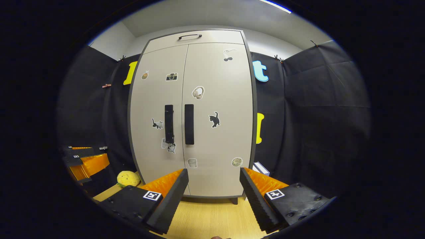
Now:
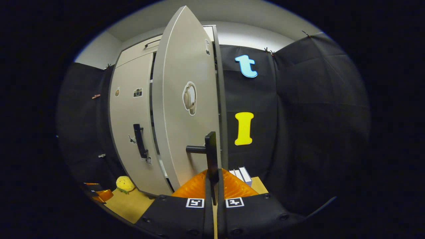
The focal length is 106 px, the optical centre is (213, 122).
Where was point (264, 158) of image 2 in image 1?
[271, 157]
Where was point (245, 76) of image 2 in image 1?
[258, 80]
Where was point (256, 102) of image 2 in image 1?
[266, 105]
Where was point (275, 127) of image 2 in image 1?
[282, 128]
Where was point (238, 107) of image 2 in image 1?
hidden
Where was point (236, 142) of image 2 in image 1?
hidden
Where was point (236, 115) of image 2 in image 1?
hidden
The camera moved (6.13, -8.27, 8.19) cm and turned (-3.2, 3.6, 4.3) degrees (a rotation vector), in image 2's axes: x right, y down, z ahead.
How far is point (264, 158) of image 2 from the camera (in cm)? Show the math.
Match in image 1: (271, 157)
Lens distortion: too large to triangulate
Depth by eye ≈ 83.4 cm
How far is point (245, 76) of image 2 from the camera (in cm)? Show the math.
Match in image 1: (258, 80)
Lens distortion: too large to triangulate
Depth by eye ≈ 75.4 cm
